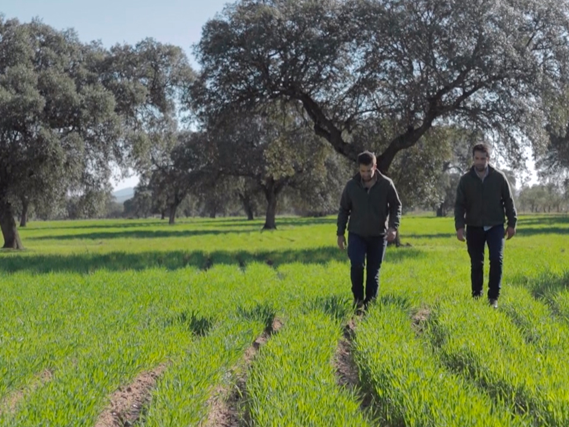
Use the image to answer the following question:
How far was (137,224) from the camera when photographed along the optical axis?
62.8m

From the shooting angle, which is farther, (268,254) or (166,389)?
(268,254)

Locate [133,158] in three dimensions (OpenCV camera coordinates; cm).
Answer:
(-628, -227, 2316)

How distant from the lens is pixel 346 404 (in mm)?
3853

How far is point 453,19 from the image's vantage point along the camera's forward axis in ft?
56.1

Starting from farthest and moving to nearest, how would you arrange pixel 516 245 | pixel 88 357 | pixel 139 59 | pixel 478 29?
pixel 139 59, pixel 516 245, pixel 478 29, pixel 88 357

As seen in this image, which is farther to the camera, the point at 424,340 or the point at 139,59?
the point at 139,59

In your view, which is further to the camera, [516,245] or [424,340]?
[516,245]

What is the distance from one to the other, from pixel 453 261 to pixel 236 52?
9532mm

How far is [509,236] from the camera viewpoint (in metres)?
8.06

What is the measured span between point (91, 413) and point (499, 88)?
16495 millimetres

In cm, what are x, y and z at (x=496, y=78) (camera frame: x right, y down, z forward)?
(633, -403, 1714)

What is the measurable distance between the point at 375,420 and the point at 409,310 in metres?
3.84

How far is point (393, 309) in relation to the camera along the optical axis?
6.94 m

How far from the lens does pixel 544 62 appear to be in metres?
17.8

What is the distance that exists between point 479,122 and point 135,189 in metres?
64.7

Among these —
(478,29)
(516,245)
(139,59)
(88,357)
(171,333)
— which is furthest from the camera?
(139,59)

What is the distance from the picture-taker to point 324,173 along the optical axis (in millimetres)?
34665

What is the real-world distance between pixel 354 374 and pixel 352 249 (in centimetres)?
279

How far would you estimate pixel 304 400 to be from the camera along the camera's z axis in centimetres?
392

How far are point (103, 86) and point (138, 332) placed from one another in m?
18.6

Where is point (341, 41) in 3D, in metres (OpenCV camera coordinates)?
(1.84, -5.61, 18.48)

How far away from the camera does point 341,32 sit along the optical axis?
18.6 meters
